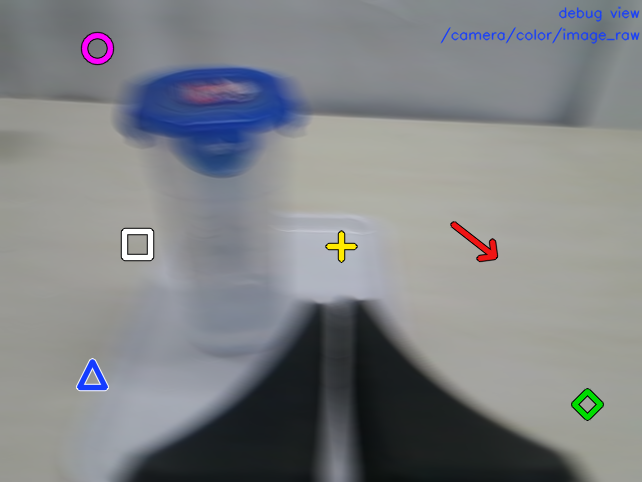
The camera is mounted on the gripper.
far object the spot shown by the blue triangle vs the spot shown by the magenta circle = spot shown by the magenta circle
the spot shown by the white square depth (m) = 0.451
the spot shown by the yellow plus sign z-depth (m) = 0.456
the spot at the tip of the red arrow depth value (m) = 0.445
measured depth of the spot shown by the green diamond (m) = 0.322
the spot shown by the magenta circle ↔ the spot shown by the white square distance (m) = 0.385
